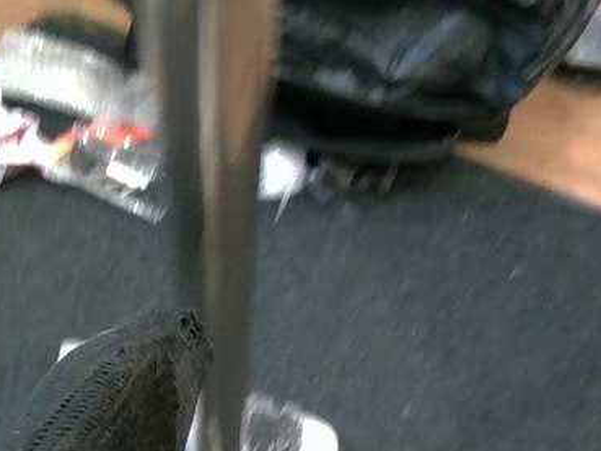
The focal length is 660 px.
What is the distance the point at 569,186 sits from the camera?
0.705 meters

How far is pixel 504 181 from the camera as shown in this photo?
2.279 ft

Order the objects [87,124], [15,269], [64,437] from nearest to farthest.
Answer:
[64,437] < [15,269] < [87,124]

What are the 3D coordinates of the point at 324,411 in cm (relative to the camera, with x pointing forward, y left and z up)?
(51.0, -1.9, -14.5)

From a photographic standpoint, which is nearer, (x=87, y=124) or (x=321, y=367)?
(x=321, y=367)

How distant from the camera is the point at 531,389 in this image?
20.97 inches

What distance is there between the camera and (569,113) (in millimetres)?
789

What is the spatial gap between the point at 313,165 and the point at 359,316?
0.163 meters

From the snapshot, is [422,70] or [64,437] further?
[422,70]

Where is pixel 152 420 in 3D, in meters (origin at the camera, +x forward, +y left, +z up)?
(0.079, 0.018, -0.023)

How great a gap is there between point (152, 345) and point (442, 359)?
1.620 ft

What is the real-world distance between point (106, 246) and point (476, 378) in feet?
1.128

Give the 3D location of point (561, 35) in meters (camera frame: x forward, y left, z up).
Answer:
(0.543, -0.214, 0.156)

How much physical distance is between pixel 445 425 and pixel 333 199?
0.247m

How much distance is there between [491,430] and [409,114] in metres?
0.275

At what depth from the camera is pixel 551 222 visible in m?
0.662

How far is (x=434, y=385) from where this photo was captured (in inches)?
20.90

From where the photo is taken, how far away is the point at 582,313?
1.931 feet

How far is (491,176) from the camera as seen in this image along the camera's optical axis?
69.8cm

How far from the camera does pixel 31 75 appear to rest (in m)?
0.729

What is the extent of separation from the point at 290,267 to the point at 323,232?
0.176 feet

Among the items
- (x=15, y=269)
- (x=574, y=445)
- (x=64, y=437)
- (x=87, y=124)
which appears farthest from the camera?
(x=87, y=124)

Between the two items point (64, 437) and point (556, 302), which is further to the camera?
point (556, 302)
